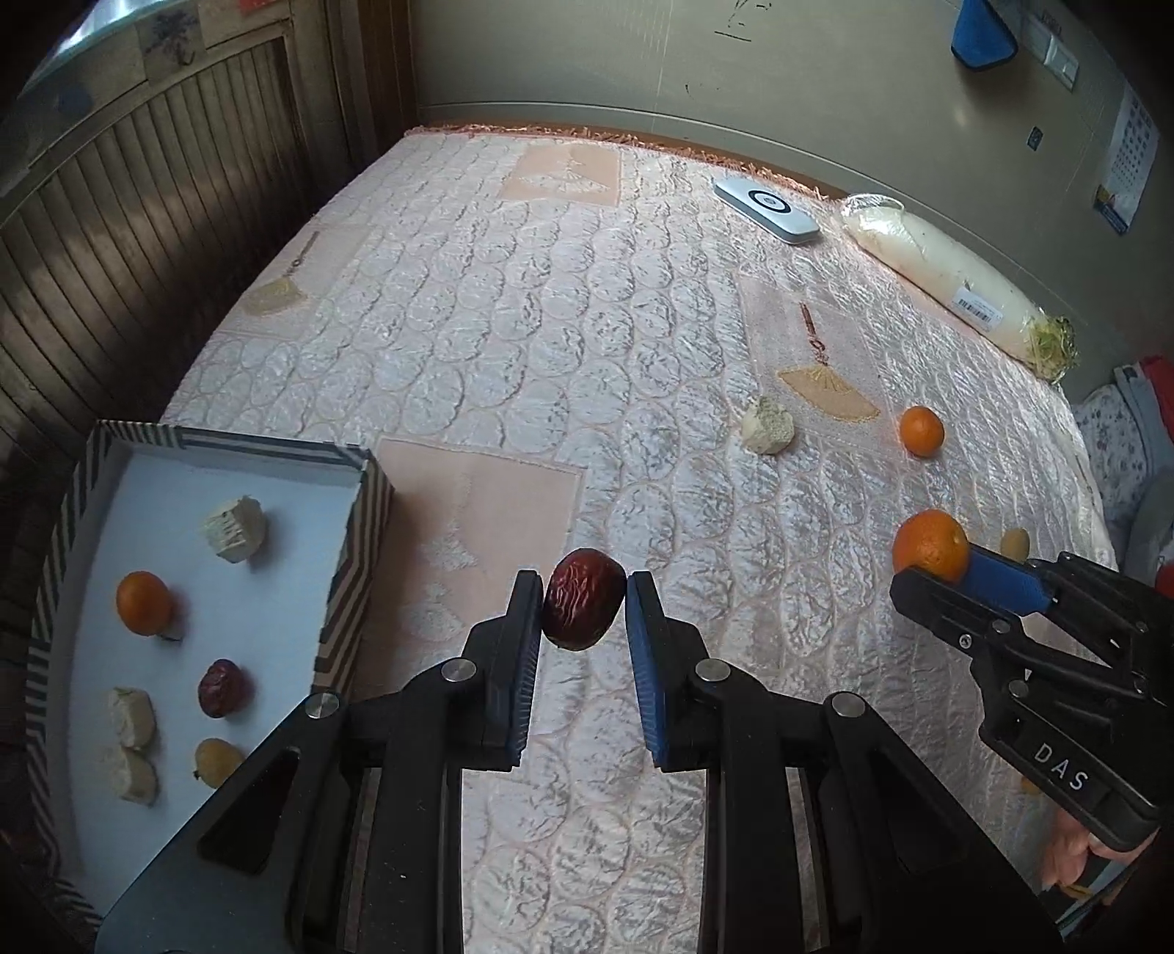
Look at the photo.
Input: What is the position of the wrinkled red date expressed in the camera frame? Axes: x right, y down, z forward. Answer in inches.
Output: (0.0, 1.3, 4.5)
